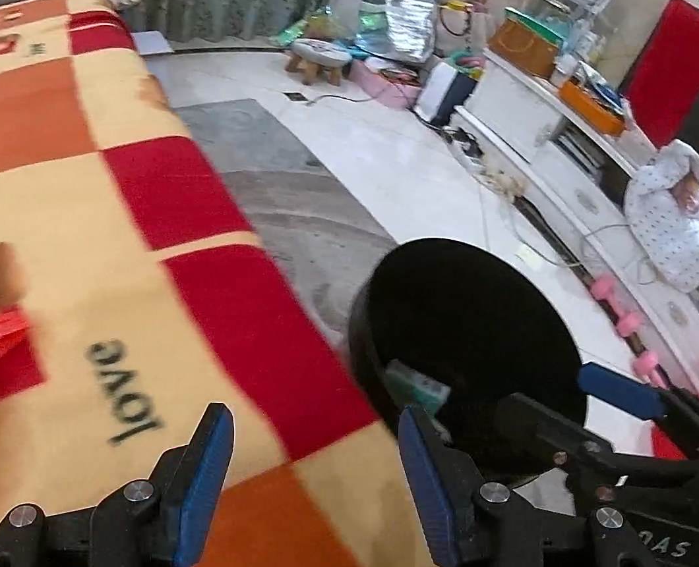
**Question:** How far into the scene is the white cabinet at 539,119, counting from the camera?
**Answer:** 4.5 ft.

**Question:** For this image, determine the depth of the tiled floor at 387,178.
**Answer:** 4.2 ft.

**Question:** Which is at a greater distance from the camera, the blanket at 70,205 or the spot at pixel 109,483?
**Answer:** The blanket at 70,205.

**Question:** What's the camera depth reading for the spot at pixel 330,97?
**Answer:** 5.3 ft.

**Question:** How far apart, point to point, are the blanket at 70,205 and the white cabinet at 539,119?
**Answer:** 5.2 ft.

